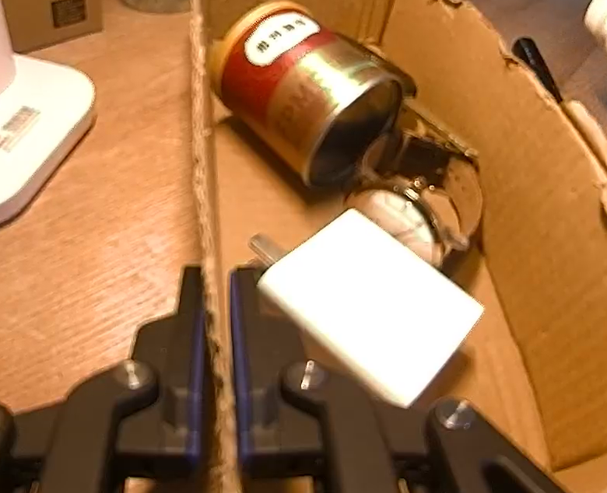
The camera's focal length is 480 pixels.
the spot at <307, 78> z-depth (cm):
16.6
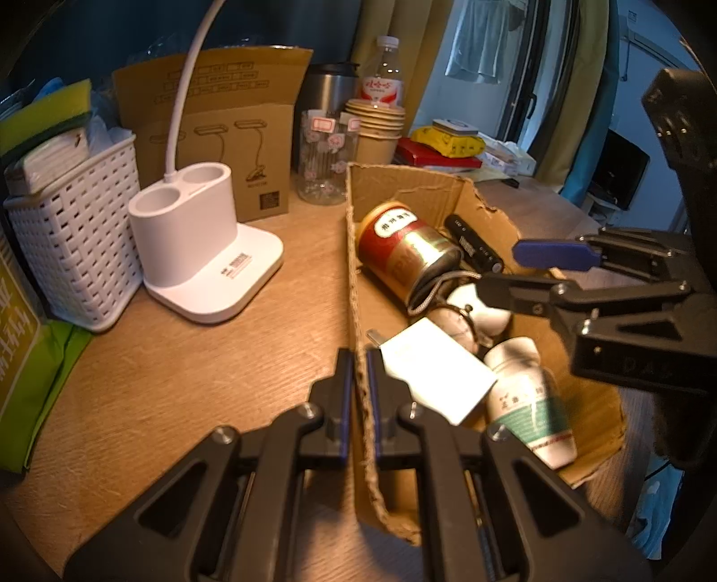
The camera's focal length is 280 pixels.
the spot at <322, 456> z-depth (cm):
6.6
